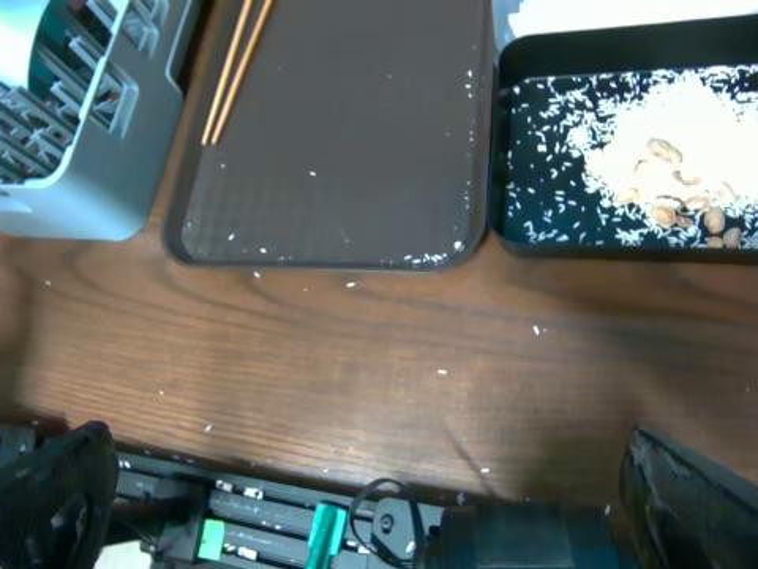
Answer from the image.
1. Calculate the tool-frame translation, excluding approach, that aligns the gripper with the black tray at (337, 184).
left: 0.025 m and down: 0.039 m
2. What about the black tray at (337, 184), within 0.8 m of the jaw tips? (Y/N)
Y
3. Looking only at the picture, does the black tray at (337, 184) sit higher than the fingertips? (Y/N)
Y
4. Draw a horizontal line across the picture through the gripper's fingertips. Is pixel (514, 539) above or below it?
below
